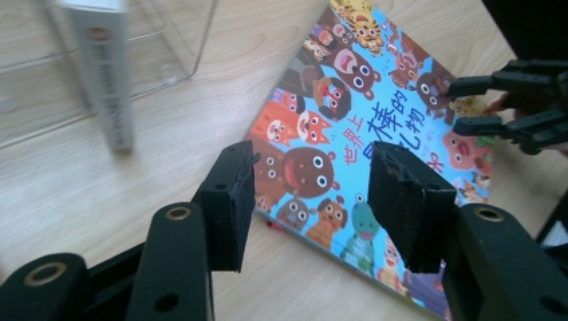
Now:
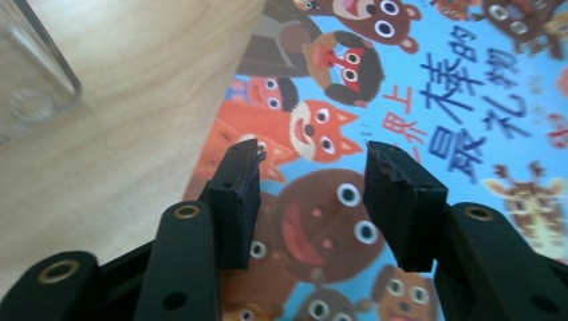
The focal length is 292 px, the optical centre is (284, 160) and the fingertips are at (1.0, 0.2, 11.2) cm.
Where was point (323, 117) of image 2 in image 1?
[315, 121]
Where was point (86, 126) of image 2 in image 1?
[191, 92]
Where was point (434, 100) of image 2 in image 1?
[373, 128]
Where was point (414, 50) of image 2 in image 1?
[371, 98]
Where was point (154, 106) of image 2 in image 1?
[227, 91]
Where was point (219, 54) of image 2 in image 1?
[265, 70]
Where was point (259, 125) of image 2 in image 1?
[283, 116]
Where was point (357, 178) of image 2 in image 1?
[324, 155]
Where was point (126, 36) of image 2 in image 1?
[218, 47]
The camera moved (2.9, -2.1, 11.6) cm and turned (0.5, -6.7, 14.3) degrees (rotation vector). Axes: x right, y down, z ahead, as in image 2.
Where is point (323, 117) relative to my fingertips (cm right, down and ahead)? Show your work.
Same point in image 1: (315, 121)
Lens distortion: small
Corrected for the turn = (315, 121) rotated by (-0.5, 6.7, -14.3) degrees = (339, 112)
Parallax in x = 339 − 323 = 16 px
Pixels from centre = 339 − 284 = 55 px
Depth = (focal length × move right − pixels from centre × move ahead) ÷ parallax = (292 × 2.9 − 55 × 11.6) ÷ 16 = (846.8 − 638) ÷ 16 = 208.8 ÷ 16 = 13.1 cm
Right of the camera = (x − centre x) × depth ÷ focal length = (323 − 284) × 13.1 ÷ 292 = 1.7 cm
Down from the camera = (y − centre y) × depth ÷ focal length = (117 − 160) × 13.1 ÷ 292 = -1.9 cm
Offset = (right, down, depth) − fingertips = (1.7, -1.9, 13.1) − (1.0, 0.2, 11.2) = (0.7, -2.1, 1.9) cm
Between the fingers? no
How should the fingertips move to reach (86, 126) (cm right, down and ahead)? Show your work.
Same point in image 1: (191, 92)
Lens distortion: small
Corrected for the turn = (191, 92) rotated by (-0.5, 6.7, -14.3) degrees = (214, 117)
Parallax in x = 214 − 86 = 128 px
Pixels from centre = 214 − 284 = -70 px
Depth = (focal length × move right − pixels from centre × move ahead) ÷ parallax = (292 × 2.9 − (-70) × 11.6) ÷ 128 = (846.8 − (-812)) ÷ 128 = 1658.8 ÷ 128 = 13.0 cm
Right of the camera = (x − centre x) × depth ÷ focal length = (86 − 284) × 13.0 ÷ 292 = -8.8 cm
Down from the camera = (y − centre y) × depth ÷ focal length = (126 − 160) × 13.0 ÷ 292 = -1.5 cm
Offset = (right, down, depth) − fingertips = (-8.8, -1.5, 13.0) − (1.0, 0.2, 11.2) = (-9.8, -1.7, 1.8) cm
Between the fingers? no
